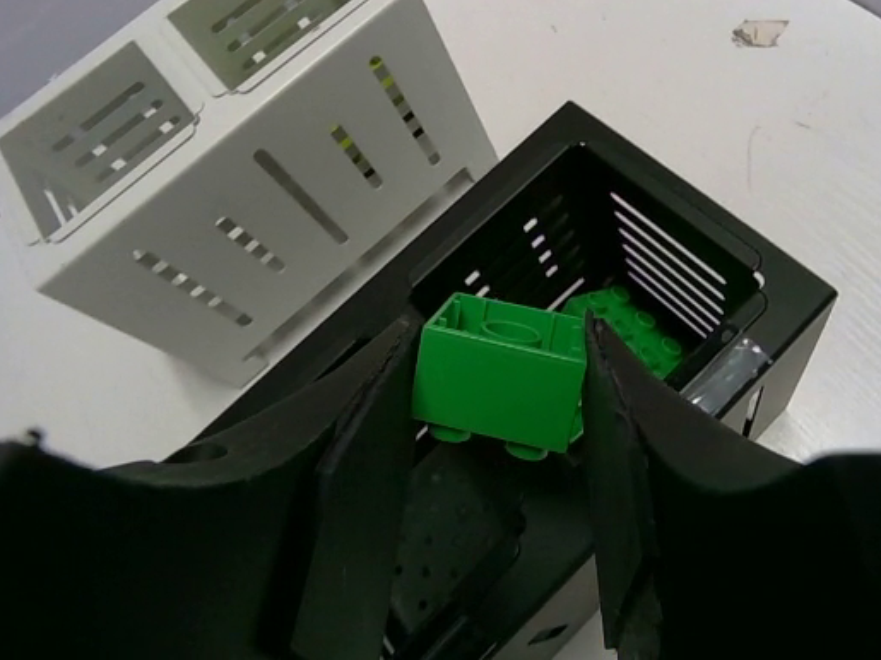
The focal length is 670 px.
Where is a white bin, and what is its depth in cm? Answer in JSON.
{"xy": [310, 166], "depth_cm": 29.8}
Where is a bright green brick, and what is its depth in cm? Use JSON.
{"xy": [493, 394], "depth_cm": 12.7}
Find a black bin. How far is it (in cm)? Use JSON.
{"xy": [787, 310], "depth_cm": 18.0}
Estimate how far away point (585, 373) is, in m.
0.123
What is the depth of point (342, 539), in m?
0.081
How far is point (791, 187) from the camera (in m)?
0.339
